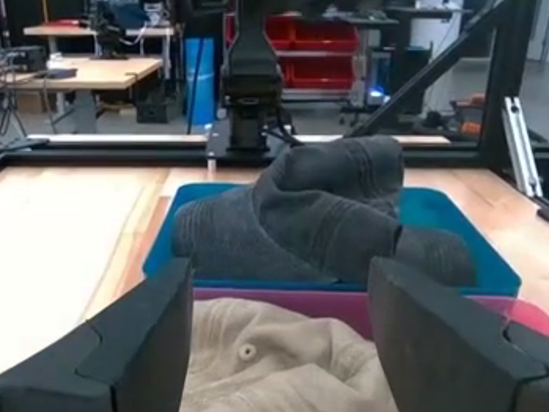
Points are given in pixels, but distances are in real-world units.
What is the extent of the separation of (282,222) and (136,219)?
0.275 metres

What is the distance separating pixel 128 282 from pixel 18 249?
0.144 meters

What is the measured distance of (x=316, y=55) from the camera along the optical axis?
12.049 feet

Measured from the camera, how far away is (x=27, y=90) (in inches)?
76.01

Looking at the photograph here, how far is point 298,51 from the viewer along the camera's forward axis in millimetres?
3704

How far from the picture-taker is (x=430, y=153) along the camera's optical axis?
830 millimetres

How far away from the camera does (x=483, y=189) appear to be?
2.418ft

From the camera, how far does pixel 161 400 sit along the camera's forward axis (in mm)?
77

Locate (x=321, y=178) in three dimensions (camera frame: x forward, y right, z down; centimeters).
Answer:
(41.9, 3.7, -2.3)

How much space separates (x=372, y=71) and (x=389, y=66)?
12.1 cm

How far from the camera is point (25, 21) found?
143.64 inches

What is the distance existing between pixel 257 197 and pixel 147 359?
33.5cm

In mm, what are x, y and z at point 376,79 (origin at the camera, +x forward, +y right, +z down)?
(3674, 720, -904)

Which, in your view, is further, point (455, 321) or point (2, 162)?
point (2, 162)

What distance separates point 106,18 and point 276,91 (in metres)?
2.816

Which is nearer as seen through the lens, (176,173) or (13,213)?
(13,213)

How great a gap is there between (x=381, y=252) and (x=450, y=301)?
10.31 inches

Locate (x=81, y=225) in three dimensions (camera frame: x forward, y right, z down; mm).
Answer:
(574, -224, 23)

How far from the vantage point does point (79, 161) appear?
2.520 ft

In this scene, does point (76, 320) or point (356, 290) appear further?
point (76, 320)

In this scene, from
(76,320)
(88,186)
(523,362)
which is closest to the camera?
(523,362)

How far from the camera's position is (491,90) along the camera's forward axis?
77.9cm

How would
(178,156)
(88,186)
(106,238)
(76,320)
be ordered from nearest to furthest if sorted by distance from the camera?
(76,320) < (106,238) < (88,186) < (178,156)
